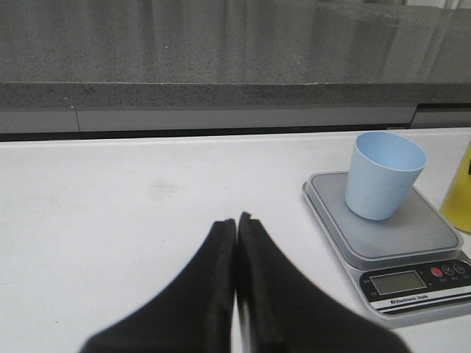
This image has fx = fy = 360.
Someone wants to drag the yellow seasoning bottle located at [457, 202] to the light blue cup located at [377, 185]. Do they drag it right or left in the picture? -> Left.
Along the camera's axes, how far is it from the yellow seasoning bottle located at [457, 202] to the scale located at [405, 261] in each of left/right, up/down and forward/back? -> Left 3.9 in; down 2.1 in; back 2.9 in.
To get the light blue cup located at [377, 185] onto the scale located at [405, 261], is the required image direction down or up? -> Down.
